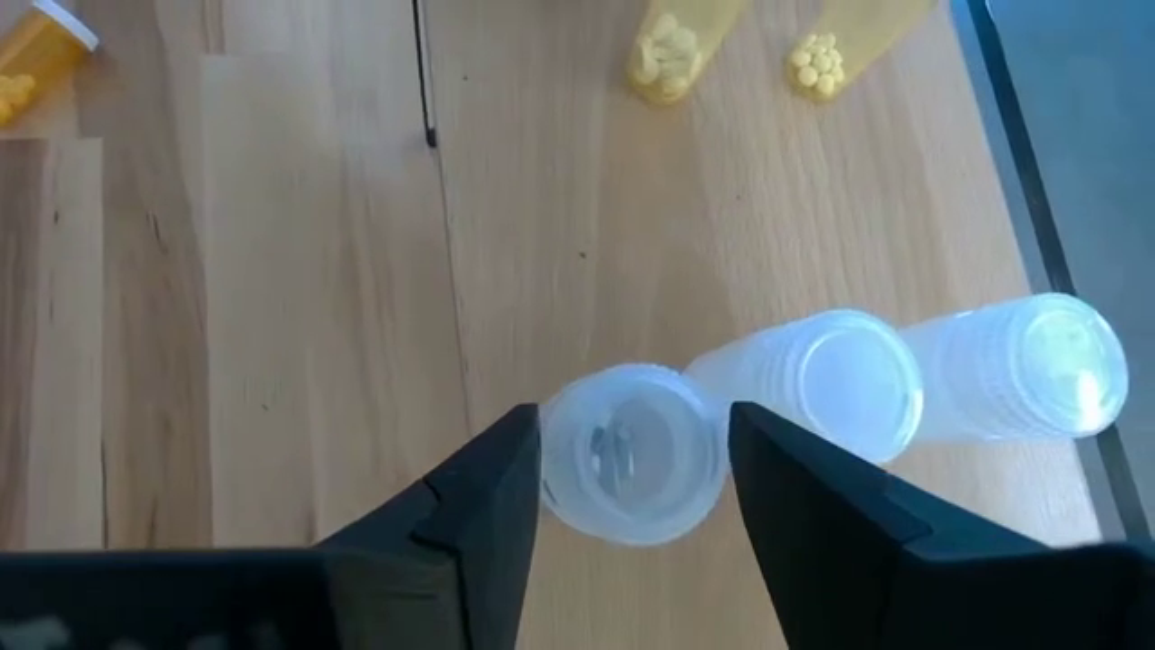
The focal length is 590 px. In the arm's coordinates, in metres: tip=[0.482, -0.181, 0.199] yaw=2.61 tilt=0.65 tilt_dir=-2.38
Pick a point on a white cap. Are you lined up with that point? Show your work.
White cap: at (636, 461)
Where the gripper would land, going straight down: (642, 426)
Error right in the image ≈ 0.000 m
Error up in the image ≈ -0.007 m
Image right, in the arm's axes = (cos(yaw), sin(yaw)) = (cos(2.61), sin(2.61)) = (-0.862, 0.507)
Image up, in the arm's axes = (-sin(yaw), cos(yaw)) = (-0.507, -0.862)
Move = error right × image right + error up × image up = 0.000 × (-0.862, 0.507) + (-0.007) × (-0.507, -0.862) = (0.004, 0.006) m
Target = tip + move = (0.482, -0.181) + (0.004, 0.006) = (0.486, -0.175) m
Distance to move = √(0.004² + 0.006²) = 0.007 m
Lined up (within 0.02 m)? 0.007 < 0.02, so yes
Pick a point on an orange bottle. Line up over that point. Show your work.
Orange bottle: at (49, 42)
Where the gripper would land, going straight down: (642, 426)
Error right in the image ≈ -0.237 m
Error up in the image ≈ 0.189 m
Image right, in the arm's axes = (cos(yaw), sin(yaw)) = (cos(2.61), sin(2.61)) = (-0.862, 0.507)
Image up, in the arm's axes = (-sin(yaw), cos(yaw)) = (-0.507, -0.862)
Move = error right × image right + error up × image up = -0.237 × (-0.862, 0.507) + 0.189 × (-0.507, -0.862) = (0.108, -0.283) m
Target = tip + move = (0.482, -0.181) + (0.108, -0.283) = (0.590, -0.464) m
Distance to move = √(0.108² + (-0.283)²) = 0.303 m
Lined up to begin with (within 0.02 m)? 0.303 ≥ 0.02, so no
